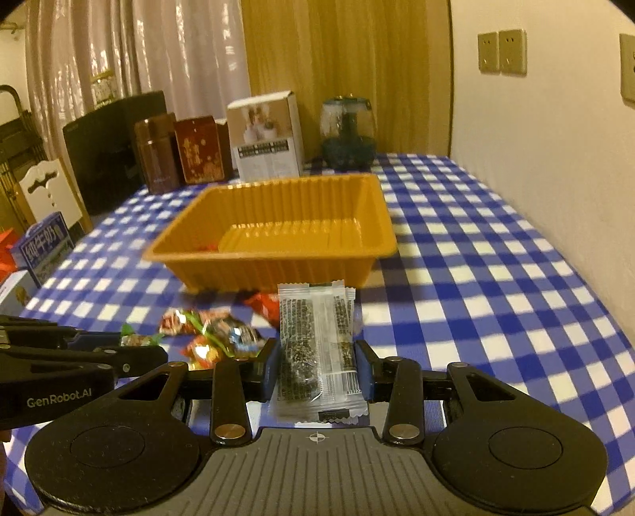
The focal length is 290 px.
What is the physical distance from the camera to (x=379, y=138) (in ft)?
2.26

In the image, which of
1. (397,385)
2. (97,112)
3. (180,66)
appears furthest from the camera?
(180,66)

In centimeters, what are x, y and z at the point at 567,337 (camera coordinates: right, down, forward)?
(25.8, 6.5, 21.9)

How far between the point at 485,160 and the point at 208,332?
1.998 feet

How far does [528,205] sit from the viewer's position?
1.332 ft

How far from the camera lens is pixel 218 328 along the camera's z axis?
9.75 inches

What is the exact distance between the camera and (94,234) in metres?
0.51

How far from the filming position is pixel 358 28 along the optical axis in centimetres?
51.4

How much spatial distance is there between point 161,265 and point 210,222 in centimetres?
9.8

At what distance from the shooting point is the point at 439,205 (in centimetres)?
46.5

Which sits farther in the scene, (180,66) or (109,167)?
(180,66)

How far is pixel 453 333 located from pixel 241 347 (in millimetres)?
190

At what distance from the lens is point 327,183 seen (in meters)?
0.42

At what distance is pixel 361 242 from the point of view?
39.0 cm

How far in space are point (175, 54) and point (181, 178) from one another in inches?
45.04

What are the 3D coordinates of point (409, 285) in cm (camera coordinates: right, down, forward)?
(10.0, 1.2, 31.2)

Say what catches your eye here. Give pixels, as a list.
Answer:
- blue carton [43, 245]

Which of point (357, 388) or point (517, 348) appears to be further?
point (517, 348)
